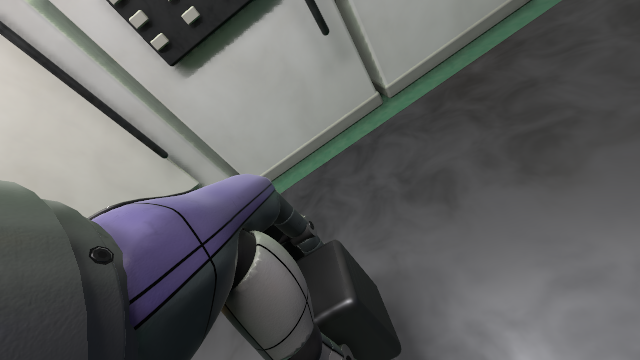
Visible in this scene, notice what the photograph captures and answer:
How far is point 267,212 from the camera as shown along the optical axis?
114 millimetres

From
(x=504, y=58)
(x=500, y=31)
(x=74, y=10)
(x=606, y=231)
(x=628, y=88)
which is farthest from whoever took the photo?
(x=500, y=31)

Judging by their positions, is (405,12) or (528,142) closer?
(528,142)

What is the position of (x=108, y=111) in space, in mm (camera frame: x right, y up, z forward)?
(-1004, 325, 1192)

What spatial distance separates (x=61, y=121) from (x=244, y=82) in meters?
0.89

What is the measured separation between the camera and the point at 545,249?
0.19 m

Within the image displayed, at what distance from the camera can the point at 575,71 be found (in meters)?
0.28

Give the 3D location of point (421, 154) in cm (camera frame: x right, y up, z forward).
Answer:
(12.9, 3.2, 31.9)

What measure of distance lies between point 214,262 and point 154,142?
1.55 meters

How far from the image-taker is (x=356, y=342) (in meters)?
0.13

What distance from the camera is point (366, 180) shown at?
1.119ft

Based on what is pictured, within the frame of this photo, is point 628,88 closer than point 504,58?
Yes

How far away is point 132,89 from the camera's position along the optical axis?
1.26 m

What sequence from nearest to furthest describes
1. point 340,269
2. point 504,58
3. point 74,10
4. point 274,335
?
point 274,335 < point 340,269 < point 504,58 < point 74,10

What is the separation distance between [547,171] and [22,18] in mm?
1729

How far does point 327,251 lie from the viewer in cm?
15.1

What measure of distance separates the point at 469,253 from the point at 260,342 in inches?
7.79

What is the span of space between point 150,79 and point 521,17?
2.04 metres

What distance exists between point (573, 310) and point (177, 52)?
4.809ft

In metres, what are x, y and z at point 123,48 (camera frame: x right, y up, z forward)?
(-0.892, 0.597, 1.139)

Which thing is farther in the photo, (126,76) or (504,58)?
(126,76)

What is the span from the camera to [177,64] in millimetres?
1223

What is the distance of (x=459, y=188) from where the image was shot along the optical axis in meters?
0.26
